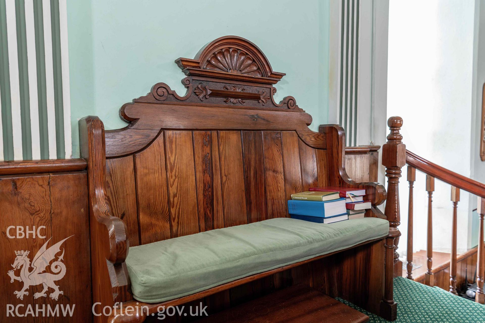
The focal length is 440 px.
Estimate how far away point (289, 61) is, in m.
2.00
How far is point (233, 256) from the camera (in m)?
1.34
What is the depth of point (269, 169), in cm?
182.4
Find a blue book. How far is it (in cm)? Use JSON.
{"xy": [317, 207], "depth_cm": 170.0}
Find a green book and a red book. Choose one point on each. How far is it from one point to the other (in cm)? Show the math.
Green book: at (315, 196), depth ≈ 170.5 cm
Red book: at (341, 190), depth ≈ 181.9 cm
Gap across the image ≈ 12.5 cm
Depth gap = 181.9 - 170.5 = 11.4 cm
Distance = sqrt(gap across the image^2 + depth gap^2) = sqrt(12.5^2 + 11.4^2) = 16.9 cm
